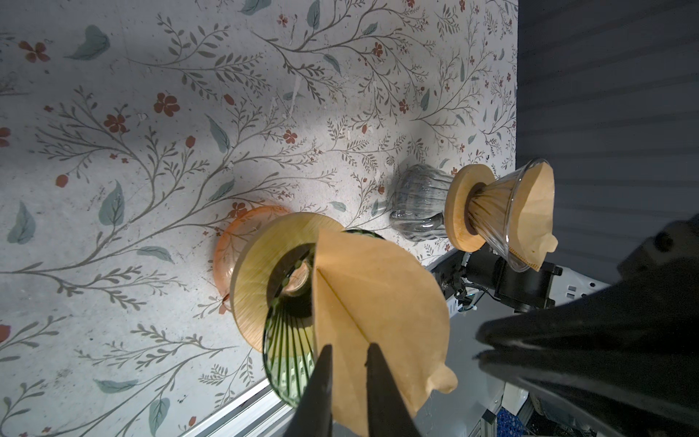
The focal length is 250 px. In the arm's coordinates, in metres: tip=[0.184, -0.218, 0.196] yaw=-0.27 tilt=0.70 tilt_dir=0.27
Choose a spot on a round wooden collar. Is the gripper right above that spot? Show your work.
Round wooden collar: pixel (257, 265)
Spot straight below the gripper: (271, 287)
Gap right in the picture ≈ -0.007 m
Gap up in the picture ≈ 0.016 m
Picture right, in the arm's axes = (cos(yaw), sin(yaw)) = (cos(-0.27), sin(-0.27)) = (0.964, -0.267)
Picture up, in the arm's axes = (-sin(yaw), cos(yaw)) = (0.267, 0.964)
Move = gap right * picture right + gap up * picture up = -0.007 * (0.964, -0.267) + 0.016 * (0.267, 0.964) = (-0.002, 0.017) m
Target = tip + move = (0.184, -0.218) + (-0.002, 0.017) = (0.182, -0.201) m
Length of the move = sqrt((-0.002)^2 + 0.017^2) = 0.017 m
Lined up (within 0.02 m)? 0.017 < 0.02, so yes
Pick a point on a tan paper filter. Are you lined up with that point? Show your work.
Tan paper filter: pixel (537, 204)
Spot straight below the gripper: (271, 287)
Gap right in the picture ≈ 0.243 m
Gap up in the picture ≈ 0.043 m
Picture right, in the arm's axes = (cos(yaw), sin(yaw)) = (cos(-0.27), sin(-0.27)) = (0.964, -0.267)
Picture up, in the arm's axes = (-sin(yaw), cos(yaw)) = (0.267, 0.964)
Move = gap right * picture right + gap up * picture up = 0.243 * (0.964, -0.267) + 0.043 * (0.267, 0.964) = (0.246, -0.023) m
Target = tip + move = (0.184, -0.218) + (0.246, -0.023) = (0.430, -0.241) m
Length of the move = sqrt(0.246^2 + (-0.023)^2) = 0.247 m
Lined up (within 0.02 m)? 0.247 >= 0.02, so no
